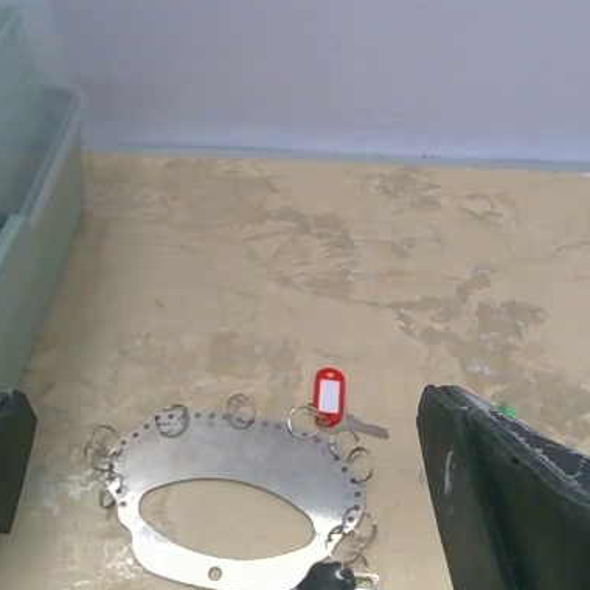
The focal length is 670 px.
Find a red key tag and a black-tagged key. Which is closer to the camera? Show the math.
Red key tag: at (329, 379), depth ~ 49.9 cm
Black-tagged key: at (329, 578), depth ~ 41.0 cm
Depths: 41.0 < 49.9
Closer to the camera: black-tagged key
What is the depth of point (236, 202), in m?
0.62
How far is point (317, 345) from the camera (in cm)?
52.4
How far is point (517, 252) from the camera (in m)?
0.60
